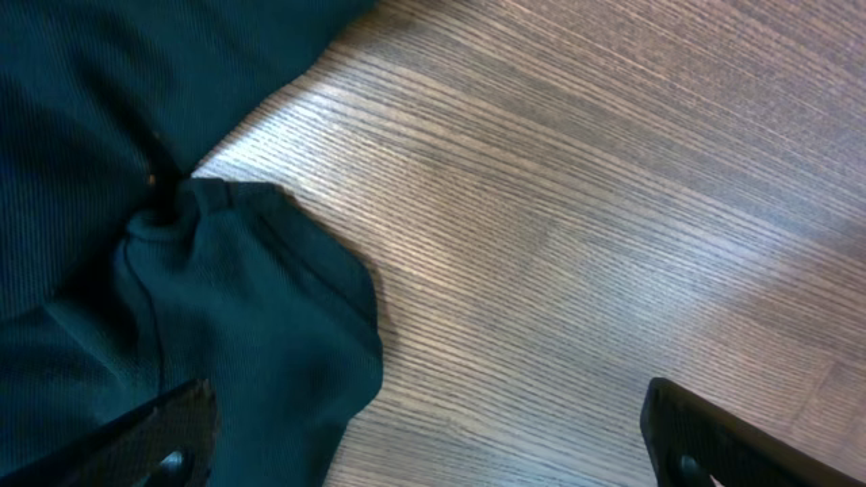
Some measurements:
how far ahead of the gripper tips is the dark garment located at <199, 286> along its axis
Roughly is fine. Around 0.05 meters forward.
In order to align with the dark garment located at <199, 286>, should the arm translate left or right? Left.
